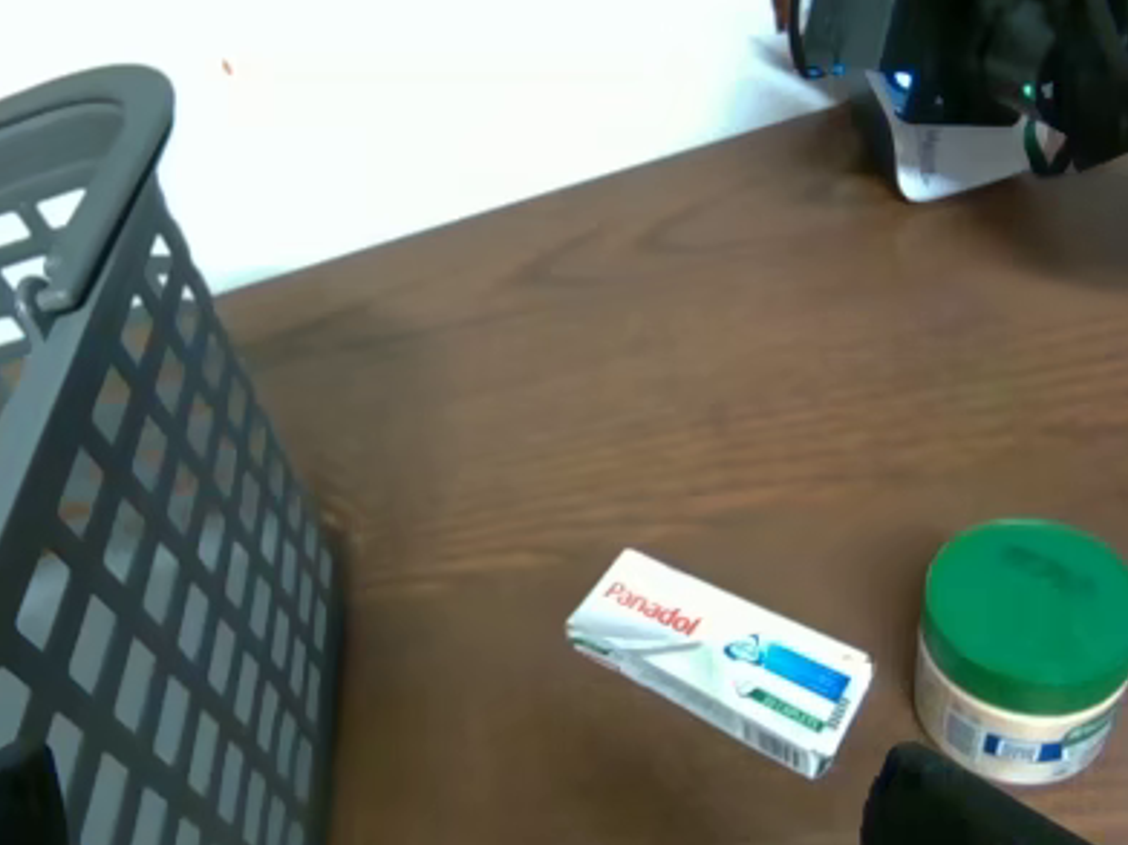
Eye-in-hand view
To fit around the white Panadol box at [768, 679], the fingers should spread 0.05 meters.
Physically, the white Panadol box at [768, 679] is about 0.12 meters in length.
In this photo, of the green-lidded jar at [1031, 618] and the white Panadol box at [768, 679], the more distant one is the white Panadol box.
